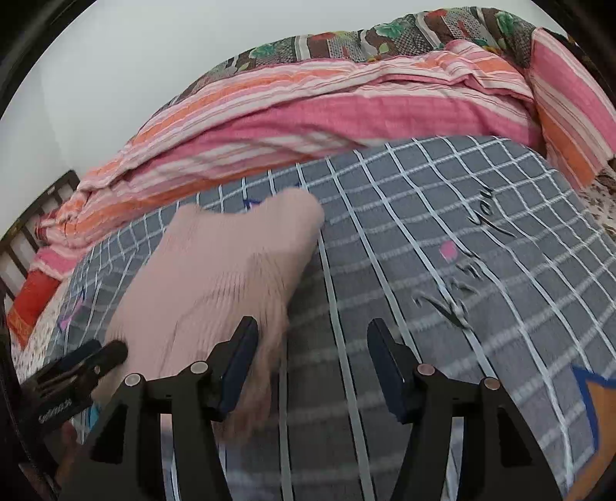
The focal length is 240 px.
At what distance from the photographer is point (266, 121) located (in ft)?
1.00

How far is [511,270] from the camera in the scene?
0.14 metres

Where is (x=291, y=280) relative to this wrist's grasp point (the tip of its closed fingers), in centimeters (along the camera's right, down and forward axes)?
(-1.6, -2.5, 2.9)

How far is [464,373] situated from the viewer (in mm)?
105

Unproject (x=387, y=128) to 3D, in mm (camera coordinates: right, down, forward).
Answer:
(106, -193, 291)

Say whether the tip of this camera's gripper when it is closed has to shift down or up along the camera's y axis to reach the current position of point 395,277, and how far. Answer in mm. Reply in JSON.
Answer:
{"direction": "up", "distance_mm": 25}

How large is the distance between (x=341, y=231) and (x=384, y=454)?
20.3 cm

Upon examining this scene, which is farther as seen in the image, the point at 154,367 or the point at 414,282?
the point at 414,282

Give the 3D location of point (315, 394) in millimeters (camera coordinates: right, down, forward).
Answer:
(1, 77, 124)

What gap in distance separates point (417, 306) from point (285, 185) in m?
0.24

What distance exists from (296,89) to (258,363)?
0.35 meters

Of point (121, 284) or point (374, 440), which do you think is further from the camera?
point (121, 284)

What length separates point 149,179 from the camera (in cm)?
36.8

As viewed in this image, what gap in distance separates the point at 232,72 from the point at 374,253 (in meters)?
0.46

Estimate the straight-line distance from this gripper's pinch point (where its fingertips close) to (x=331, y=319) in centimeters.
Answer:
3.8

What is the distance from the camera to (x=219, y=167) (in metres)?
0.35

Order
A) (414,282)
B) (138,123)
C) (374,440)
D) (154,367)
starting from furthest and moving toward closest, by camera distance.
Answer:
1. (138,123)
2. (414,282)
3. (154,367)
4. (374,440)

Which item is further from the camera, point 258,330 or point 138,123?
point 138,123

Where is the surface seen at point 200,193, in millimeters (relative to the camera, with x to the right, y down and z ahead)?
(-182, -112, 344)

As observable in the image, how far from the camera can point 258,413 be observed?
0.11 meters

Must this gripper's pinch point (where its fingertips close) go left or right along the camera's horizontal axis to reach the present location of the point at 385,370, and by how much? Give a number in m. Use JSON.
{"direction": "right", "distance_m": 0.028}

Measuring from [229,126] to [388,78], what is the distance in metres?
0.26

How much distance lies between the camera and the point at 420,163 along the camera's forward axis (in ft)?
0.87

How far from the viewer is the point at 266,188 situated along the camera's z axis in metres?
0.32

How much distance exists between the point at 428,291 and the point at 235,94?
0.39 meters

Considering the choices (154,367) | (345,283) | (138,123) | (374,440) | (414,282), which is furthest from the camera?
(138,123)

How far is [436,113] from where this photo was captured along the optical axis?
0.863 ft
